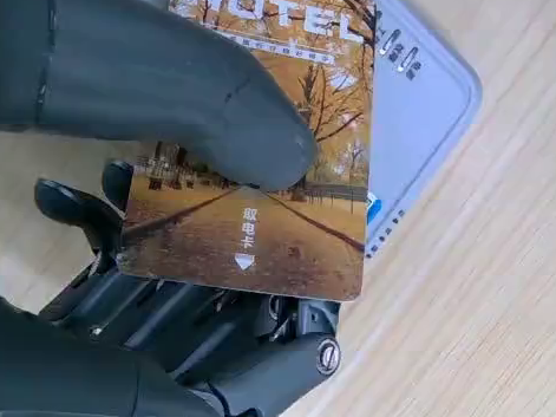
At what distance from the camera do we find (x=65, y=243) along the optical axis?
7.29 inches

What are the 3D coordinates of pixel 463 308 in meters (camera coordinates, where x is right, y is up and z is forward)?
(0.082, -0.044, 0.220)

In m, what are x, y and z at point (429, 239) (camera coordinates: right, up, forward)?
(0.062, -0.013, 0.208)

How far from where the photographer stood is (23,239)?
0.594 feet

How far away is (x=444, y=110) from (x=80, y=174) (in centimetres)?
12.5

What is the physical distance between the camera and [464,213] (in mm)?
210

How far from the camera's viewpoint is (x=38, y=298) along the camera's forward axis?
18.7 cm

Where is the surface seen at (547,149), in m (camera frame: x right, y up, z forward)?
(0.114, 0.025, 0.213)

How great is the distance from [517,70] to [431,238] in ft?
0.24

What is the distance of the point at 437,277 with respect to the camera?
21.3 cm

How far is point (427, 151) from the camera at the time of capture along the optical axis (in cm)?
17.0

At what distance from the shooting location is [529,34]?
200 millimetres

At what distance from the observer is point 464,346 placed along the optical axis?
225mm

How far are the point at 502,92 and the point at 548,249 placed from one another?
0.08 meters

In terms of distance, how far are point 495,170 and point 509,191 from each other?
0.040 feet

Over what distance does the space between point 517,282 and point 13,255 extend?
20.6 cm

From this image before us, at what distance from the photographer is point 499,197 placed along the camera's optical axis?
21.3cm
